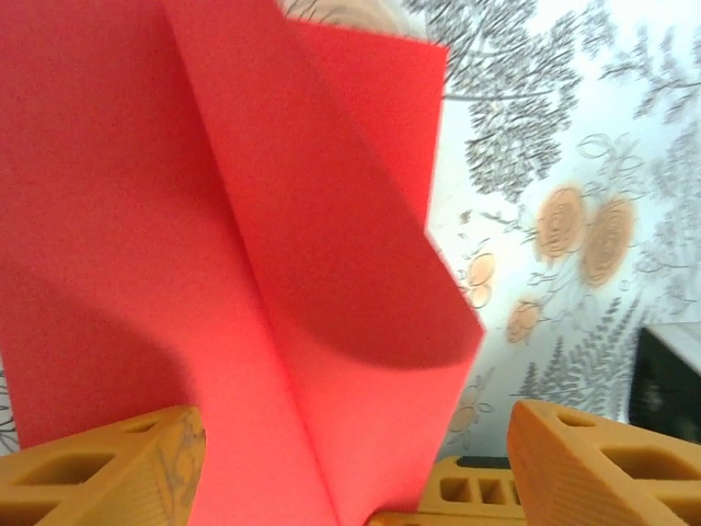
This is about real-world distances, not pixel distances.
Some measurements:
What distance separates the spot at x=548, y=114 from the spot at x=629, y=41? A rough figure will do. Don't use digits.
five centimetres
Out of the spot at x=679, y=466 and the spot at x=658, y=253, which is closer in?
the spot at x=679, y=466
Which one is deeper in the image, the spot at x=681, y=269 or the spot at x=548, y=114?
the spot at x=681, y=269
Does the spot at x=289, y=484 appear closer to the camera than the spot at x=629, y=41 in this picture?
yes
